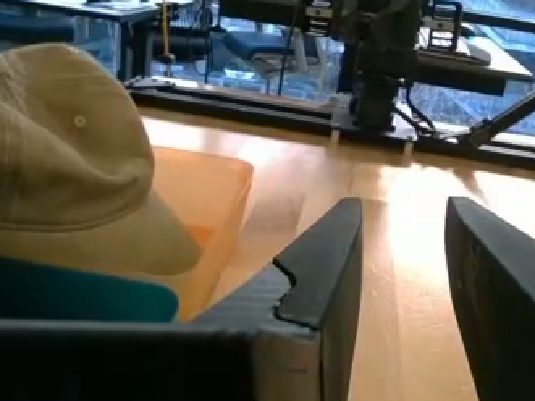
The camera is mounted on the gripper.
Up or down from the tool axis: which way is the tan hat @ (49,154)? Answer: Go down.
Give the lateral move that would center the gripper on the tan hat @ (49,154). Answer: Maybe 180 mm left.
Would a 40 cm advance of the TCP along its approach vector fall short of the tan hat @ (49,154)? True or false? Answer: false
